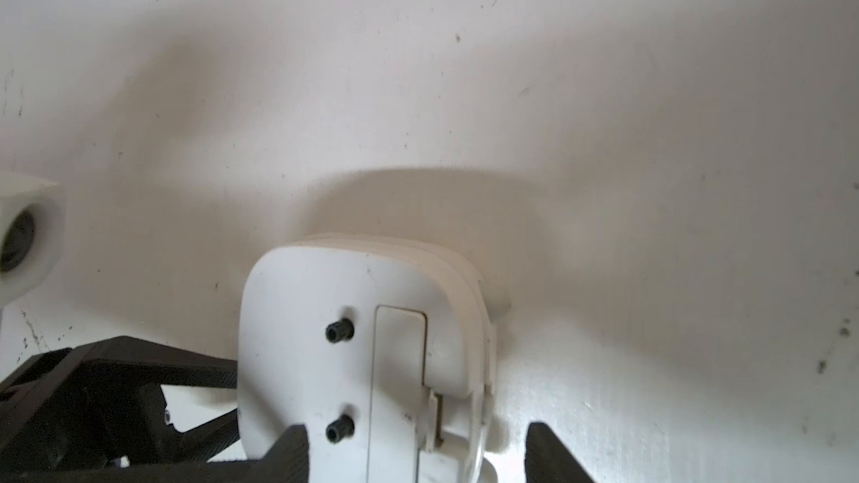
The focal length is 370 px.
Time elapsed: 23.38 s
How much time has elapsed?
23.38 s
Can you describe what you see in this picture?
A white rounded plastic device with two black screws on its face is seen close up beside black gripper parts, above a pale, speckled surface.
What is the distance between the camera and the point near x=395, y=400 in centimetres? Leave out the unit.
10.4
Compute the lateral displacement of the point near x=395, y=400 from the center of the fingertips. Give it in centimetres.
left: 0.5
